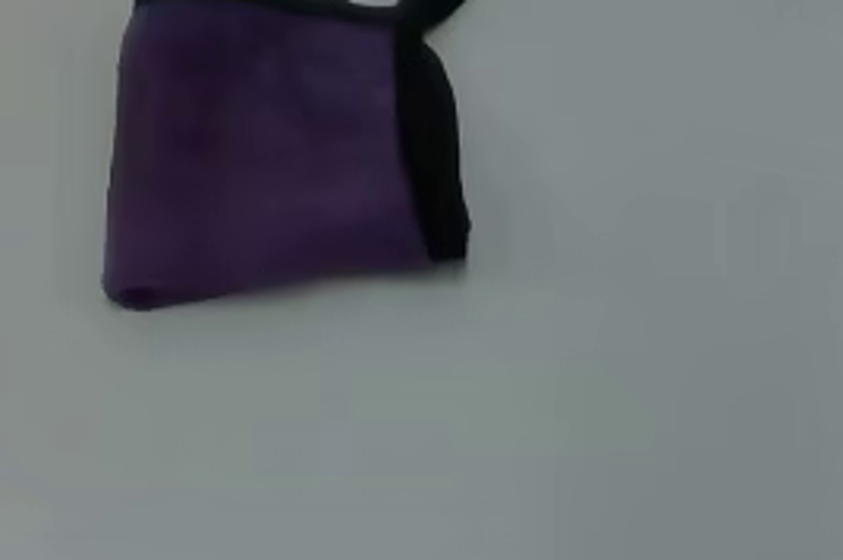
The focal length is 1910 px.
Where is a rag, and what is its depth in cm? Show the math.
Position in the image: (275, 152)
Opposite edges: (114, 145), (453, 116)
Apparent span = √((453 - 114)² + (145 - 116)²) = 340 px
Real span ≈ 10.3 cm
Depth = focal length × real span / apparent span = 1910 × 10.3 / 340 = 57.9 cm
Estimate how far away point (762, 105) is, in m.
0.601
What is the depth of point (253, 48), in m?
0.591
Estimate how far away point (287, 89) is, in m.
0.584
